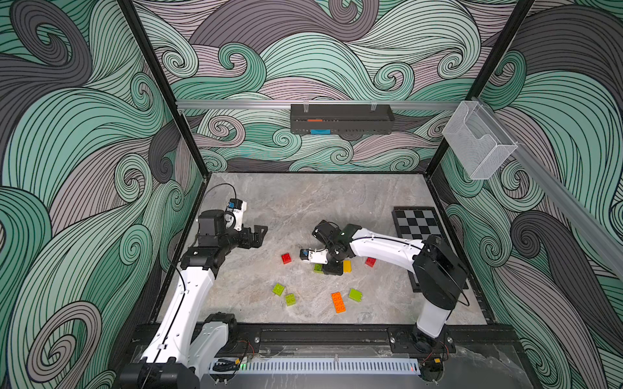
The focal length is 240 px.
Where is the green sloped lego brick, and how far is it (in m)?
(354, 294), 0.835 m
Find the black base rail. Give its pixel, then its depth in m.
(314, 340), 0.760 m
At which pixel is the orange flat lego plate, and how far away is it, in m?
(339, 305), 0.812 m
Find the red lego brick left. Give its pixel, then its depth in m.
(286, 258), 0.911 m
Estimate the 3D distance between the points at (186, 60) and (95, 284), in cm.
77.0
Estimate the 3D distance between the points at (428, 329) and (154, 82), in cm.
119.8
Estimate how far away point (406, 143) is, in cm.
114.8
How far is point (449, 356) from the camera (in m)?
0.712
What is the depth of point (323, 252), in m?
0.779
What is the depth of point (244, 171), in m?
1.263
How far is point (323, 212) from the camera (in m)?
1.079
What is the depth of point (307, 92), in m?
0.951
